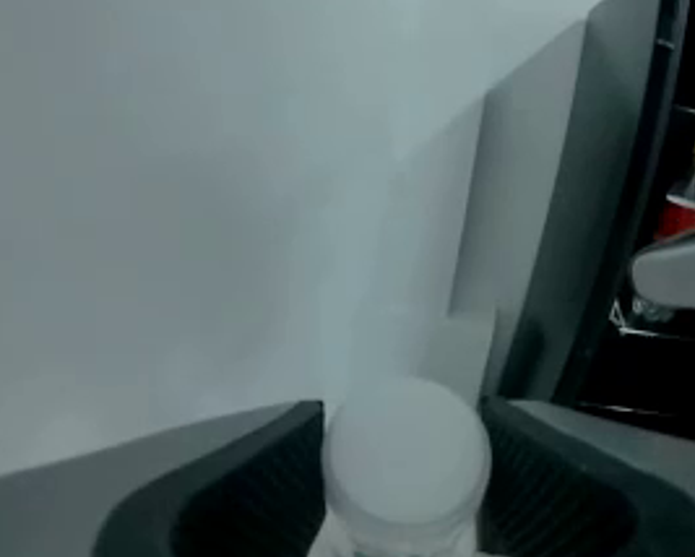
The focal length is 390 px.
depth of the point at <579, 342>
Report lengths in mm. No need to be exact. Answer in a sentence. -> Along the camera's viewing axis, the point at <579, 342> is 470 millimeters out.
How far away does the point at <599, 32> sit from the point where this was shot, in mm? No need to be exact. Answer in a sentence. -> The point at <599, 32> appears at a camera distance of 475 millimeters.
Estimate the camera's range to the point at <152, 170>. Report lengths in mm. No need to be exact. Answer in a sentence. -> The estimated depth of the point at <152, 170> from the camera is 213 millimeters.
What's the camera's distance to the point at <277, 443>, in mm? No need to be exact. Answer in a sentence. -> The point at <277, 443> is at a depth of 80 millimeters.
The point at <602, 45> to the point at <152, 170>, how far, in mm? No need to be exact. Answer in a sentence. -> The segment joining the point at <602, 45> and the point at <152, 170> has a length of 639 millimeters.
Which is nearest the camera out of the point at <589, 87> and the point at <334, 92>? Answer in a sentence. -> Of the point at <589, 87> and the point at <334, 92>, the one in front from the camera's view is the point at <334, 92>.
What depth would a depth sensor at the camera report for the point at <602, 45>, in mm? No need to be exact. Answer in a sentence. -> Along the camera's viewing axis, the point at <602, 45> is 462 millimeters out.
